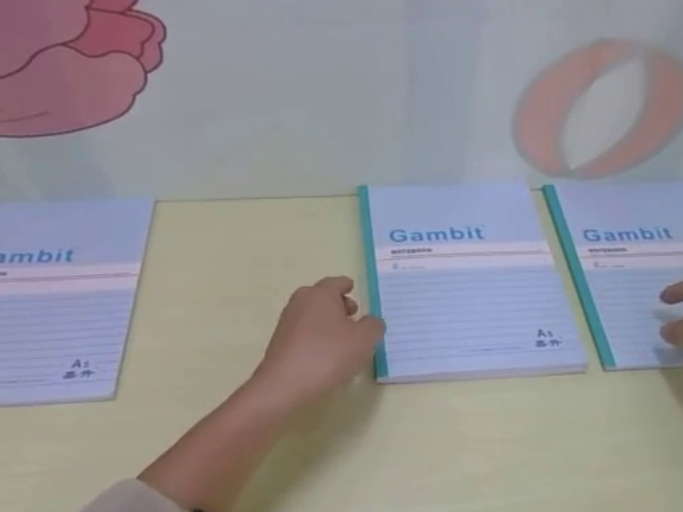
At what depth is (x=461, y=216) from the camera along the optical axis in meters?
0.580

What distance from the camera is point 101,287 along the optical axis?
54.5cm

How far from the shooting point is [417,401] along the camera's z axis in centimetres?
46.3

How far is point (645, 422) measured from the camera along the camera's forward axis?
0.440 meters

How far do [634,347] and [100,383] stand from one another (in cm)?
36.1

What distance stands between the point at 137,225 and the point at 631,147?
41.1 centimetres

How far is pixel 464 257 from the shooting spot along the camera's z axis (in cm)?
54.5

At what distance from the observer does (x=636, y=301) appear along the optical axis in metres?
0.514

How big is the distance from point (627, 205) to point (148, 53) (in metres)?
0.393

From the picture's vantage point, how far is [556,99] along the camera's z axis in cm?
54.5

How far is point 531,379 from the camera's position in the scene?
471 millimetres

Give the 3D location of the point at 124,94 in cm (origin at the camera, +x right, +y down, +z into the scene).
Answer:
(-14.9, -12.4, 52.9)

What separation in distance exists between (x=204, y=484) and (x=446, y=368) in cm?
19.3

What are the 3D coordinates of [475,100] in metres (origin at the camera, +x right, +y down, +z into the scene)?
(0.110, -0.141, 0.585)

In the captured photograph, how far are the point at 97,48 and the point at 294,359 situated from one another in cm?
28.0

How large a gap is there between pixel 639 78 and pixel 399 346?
293 millimetres

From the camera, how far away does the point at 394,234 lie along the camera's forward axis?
563mm

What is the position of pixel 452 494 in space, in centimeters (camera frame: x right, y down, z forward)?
(6.5, 15.5, 41.2)
